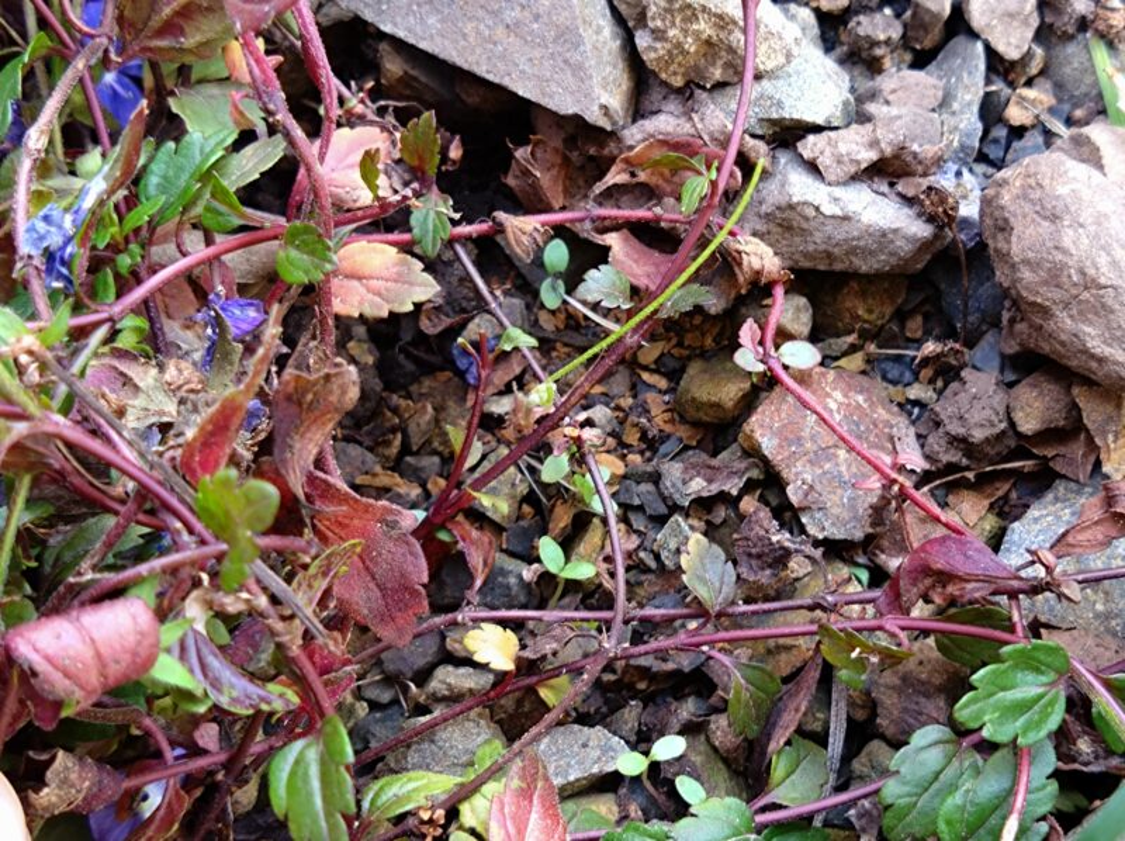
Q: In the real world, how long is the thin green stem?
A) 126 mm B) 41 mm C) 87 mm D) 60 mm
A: D) 60 mm
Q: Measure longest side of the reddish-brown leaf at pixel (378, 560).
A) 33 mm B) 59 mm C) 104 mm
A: A) 33 mm
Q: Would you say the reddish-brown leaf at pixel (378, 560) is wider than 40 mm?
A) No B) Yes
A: A) No
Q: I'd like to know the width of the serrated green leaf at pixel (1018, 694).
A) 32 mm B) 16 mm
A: B) 16 mm
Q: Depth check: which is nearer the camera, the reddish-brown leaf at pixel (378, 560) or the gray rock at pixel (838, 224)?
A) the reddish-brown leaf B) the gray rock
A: A) the reddish-brown leaf
